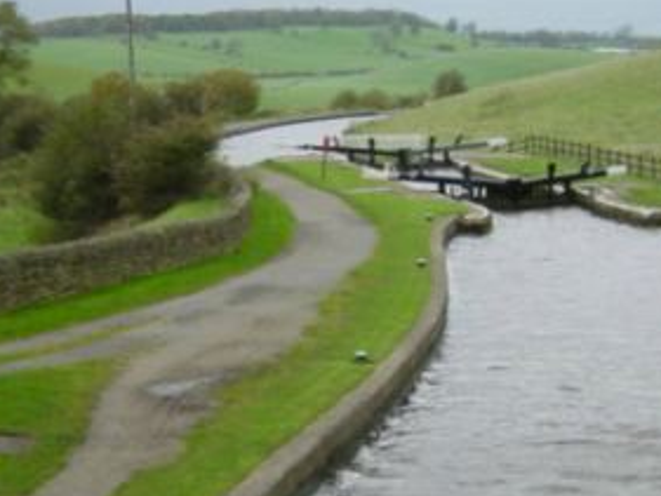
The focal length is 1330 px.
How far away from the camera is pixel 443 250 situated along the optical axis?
3655 cm

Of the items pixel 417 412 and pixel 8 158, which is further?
pixel 8 158

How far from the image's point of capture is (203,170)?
40.6m

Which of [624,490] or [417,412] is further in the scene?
[417,412]

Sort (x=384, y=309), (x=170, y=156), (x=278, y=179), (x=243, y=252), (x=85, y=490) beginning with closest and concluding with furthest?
1. (x=85, y=490)
2. (x=384, y=309)
3. (x=243, y=252)
4. (x=170, y=156)
5. (x=278, y=179)

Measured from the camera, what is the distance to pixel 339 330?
76.7ft

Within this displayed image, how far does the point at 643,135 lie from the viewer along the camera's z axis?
2869 inches

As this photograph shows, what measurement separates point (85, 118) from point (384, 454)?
2816cm

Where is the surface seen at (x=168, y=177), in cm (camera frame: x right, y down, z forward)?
(-488, -212, 4003)

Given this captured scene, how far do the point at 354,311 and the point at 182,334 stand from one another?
3.91 m

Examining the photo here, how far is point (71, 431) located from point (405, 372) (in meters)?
6.48

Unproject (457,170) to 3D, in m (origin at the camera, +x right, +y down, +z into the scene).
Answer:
(5.99, -3.65, 63.10)

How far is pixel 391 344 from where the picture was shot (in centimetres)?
2232

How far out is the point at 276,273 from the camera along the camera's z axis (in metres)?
29.9

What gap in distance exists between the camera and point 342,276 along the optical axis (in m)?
29.6

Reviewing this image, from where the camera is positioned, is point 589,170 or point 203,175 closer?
point 203,175

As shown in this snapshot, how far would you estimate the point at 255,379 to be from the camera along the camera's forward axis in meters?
19.5

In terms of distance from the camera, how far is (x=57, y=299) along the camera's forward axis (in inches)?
990

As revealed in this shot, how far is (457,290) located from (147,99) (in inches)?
725

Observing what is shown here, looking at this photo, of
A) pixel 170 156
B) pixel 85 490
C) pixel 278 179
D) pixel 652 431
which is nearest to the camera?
pixel 85 490

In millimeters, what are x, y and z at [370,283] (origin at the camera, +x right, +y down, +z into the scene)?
(859, 763, 28650)

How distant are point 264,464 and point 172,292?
11.9 m

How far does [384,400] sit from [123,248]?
9.48 metres
